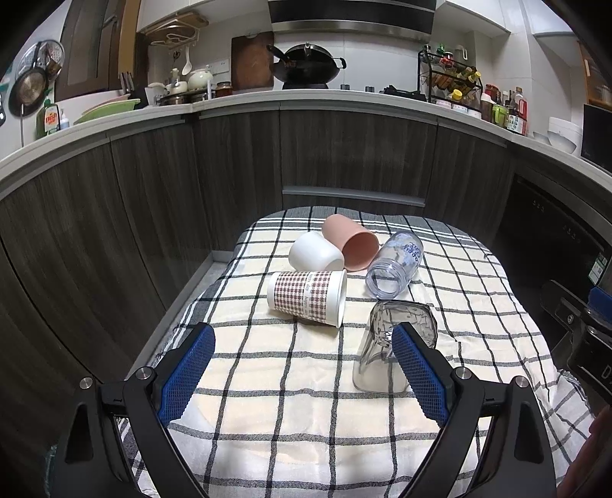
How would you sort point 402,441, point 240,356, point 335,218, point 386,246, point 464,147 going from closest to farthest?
point 402,441
point 240,356
point 386,246
point 335,218
point 464,147

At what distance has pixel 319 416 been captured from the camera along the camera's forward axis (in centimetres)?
19.6

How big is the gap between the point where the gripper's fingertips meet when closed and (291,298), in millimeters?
152

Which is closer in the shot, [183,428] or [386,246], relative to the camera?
[183,428]

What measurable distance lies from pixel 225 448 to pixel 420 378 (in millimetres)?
198

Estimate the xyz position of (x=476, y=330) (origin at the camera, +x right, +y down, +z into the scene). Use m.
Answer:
(0.262, 0.105, 0.272)

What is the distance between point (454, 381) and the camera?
63 millimetres

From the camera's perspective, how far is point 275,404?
8.17 inches

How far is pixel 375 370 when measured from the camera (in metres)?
0.19

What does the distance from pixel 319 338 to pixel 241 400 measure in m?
0.12

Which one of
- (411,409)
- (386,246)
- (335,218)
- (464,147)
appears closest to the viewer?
(411,409)

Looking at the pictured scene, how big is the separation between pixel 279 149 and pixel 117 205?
61.0 centimetres

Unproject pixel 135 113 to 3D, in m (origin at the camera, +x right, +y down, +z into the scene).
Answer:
(-0.501, -0.439, 0.465)

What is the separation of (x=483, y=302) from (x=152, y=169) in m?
0.96

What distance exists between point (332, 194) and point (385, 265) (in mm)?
650

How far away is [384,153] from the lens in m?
0.78

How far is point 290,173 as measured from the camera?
0.88 meters

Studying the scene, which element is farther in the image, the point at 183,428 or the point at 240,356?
the point at 240,356

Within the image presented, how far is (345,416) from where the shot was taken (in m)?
0.19

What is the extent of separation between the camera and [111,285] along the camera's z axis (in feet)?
1.70

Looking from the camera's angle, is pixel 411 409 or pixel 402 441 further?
pixel 411 409

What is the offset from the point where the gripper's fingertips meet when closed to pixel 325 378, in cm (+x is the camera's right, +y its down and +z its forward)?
(2.5, 9.5, 10.3)

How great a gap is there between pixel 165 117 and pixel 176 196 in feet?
1.04

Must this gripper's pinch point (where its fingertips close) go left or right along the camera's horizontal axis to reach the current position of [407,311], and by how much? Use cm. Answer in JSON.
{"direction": "right", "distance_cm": 9.7}

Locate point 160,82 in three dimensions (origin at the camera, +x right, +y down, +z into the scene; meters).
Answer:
(-0.854, -1.066, 0.908)

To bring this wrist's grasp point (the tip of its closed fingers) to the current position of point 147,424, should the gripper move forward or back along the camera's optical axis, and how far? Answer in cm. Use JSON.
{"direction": "back", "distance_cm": 8.7}

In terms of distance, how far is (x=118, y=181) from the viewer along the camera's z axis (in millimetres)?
497
